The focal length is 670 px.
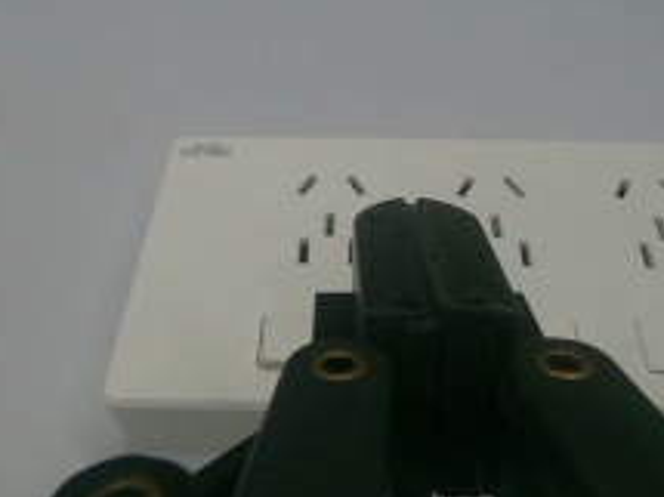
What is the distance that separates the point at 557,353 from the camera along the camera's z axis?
74mm

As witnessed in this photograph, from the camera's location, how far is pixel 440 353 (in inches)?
3.07

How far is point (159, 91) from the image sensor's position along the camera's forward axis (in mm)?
254

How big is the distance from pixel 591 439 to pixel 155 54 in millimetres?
247

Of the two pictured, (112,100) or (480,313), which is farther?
(112,100)

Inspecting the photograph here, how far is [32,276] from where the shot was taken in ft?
0.656

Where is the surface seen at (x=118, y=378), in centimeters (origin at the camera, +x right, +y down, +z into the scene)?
(-4.8, 2.9, 15.2)

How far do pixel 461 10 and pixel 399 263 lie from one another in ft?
0.758

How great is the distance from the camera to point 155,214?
183mm

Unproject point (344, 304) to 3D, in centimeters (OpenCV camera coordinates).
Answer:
(0.2, 0.8, 9.3)

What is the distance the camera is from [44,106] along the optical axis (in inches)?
9.76

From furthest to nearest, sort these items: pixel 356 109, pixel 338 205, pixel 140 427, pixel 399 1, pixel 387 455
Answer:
pixel 399 1 → pixel 356 109 → pixel 338 205 → pixel 140 427 → pixel 387 455

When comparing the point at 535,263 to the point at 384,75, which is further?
the point at 384,75

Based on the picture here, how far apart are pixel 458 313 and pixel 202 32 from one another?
0.234 m

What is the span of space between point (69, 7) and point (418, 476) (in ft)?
0.908

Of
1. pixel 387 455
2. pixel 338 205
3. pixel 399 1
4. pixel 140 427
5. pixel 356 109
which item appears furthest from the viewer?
pixel 399 1

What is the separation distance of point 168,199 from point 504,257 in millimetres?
92

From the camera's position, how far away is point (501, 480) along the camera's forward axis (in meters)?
0.078

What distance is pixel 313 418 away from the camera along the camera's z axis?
0.066 metres

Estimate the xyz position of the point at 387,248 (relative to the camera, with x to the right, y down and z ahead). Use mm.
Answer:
(8, 0, 92)

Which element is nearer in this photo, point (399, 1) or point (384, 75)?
point (384, 75)

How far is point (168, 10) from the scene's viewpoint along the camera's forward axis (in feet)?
0.942
